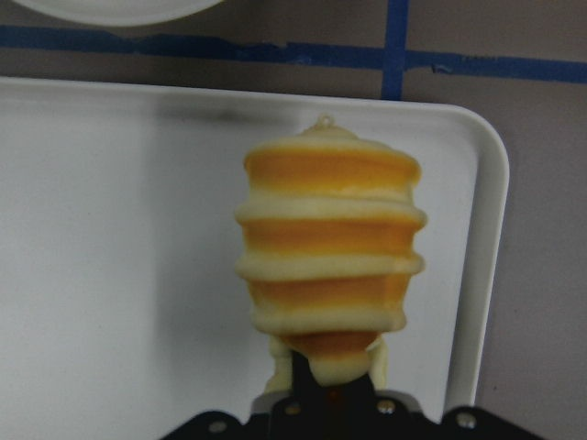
1. Which is the far one, pixel (558,104) or pixel (339,343)?
Pixel (558,104) is further away.
2. From the camera, how far is pixel (428,180)? No need to be exact.
8 in, roughly.
3. Which one is more distant from the lens: pixel (84,210) or pixel (337,187)?
Pixel (84,210) is more distant.
4. What's the camera's distance to pixel (371,322)? No need to be exact.
Pixel (371,322) sits about 5 in away.
5. How far is pixel (84,210) from pixel (428,180)? No need to be exact.
Roughly 7 in.
